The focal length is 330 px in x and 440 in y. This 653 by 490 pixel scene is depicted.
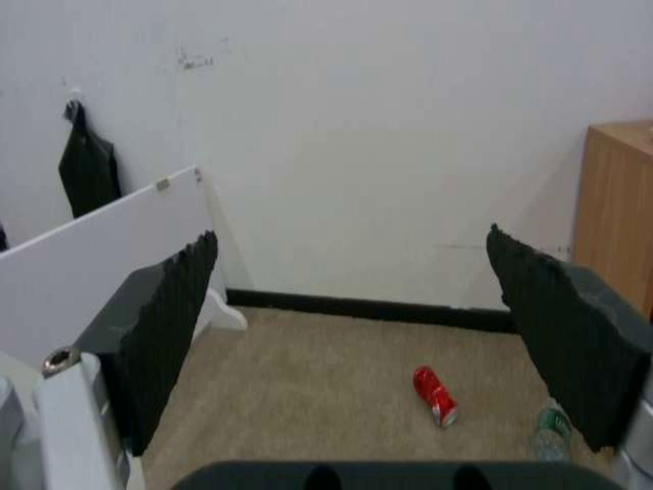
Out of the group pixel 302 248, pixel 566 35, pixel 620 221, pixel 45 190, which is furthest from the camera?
pixel 45 190

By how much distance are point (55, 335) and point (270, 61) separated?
0.741 m

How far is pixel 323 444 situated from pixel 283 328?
40.2 cm

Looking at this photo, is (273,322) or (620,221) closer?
(620,221)

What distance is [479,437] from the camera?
726 millimetres

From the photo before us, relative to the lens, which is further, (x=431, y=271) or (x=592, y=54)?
(x=431, y=271)

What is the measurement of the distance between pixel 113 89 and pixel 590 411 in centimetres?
145.0

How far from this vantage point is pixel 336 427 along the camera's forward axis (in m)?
0.791

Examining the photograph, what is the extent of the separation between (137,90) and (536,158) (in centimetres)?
125.5

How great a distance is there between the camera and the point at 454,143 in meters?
0.879

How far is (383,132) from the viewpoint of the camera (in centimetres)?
93.0

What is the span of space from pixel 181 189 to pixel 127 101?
14.80 inches

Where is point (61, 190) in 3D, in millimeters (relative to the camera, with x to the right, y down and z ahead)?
(-1137, -174, 1416)

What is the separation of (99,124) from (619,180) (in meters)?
1.564

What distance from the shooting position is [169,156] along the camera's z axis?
1183 mm

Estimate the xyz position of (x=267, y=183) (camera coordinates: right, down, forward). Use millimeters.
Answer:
(-192, -150, 1089)

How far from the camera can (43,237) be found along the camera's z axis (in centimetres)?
69.2

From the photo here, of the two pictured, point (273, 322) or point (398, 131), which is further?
point (273, 322)

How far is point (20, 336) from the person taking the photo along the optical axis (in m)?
0.651

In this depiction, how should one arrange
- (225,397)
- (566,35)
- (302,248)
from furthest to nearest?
(302,248) > (225,397) > (566,35)

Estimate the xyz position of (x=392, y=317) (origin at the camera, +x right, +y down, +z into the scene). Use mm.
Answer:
(214, 177, 1069)

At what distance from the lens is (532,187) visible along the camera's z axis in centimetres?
84.9

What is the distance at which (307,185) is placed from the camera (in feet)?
3.433
